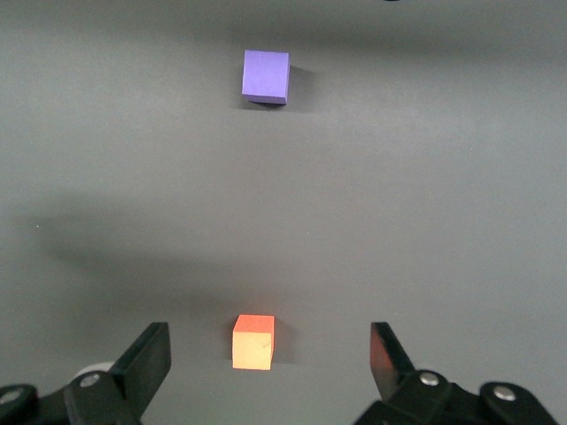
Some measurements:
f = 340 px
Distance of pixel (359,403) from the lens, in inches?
23.6 inches.
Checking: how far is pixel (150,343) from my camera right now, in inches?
5.2 inches.
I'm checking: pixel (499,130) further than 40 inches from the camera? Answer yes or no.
No.
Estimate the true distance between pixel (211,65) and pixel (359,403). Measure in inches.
24.5 inches.
